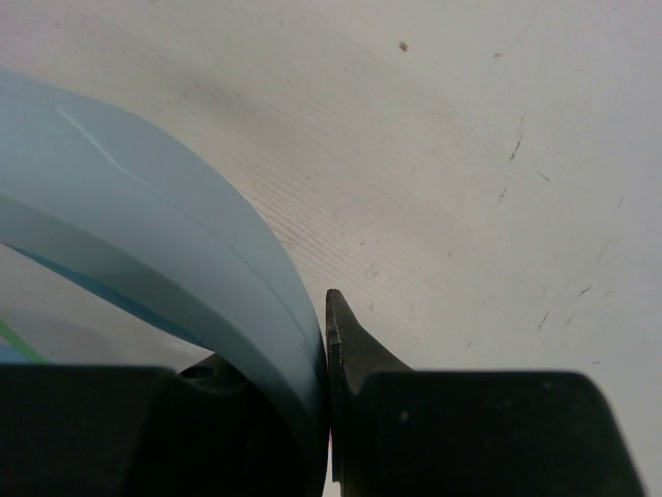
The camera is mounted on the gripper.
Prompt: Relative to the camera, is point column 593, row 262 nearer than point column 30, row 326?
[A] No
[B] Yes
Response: A

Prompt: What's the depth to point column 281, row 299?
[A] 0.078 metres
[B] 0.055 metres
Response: A

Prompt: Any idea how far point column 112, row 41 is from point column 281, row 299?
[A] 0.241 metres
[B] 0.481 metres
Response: A

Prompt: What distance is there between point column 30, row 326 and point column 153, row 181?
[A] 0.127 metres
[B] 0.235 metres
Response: B

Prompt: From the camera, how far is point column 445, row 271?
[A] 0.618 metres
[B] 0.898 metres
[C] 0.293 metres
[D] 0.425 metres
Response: C

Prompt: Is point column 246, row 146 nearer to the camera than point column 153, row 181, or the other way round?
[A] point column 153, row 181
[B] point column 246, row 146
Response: A

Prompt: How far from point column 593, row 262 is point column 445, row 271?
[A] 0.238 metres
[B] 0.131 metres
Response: B

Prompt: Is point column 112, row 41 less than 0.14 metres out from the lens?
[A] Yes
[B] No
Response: B

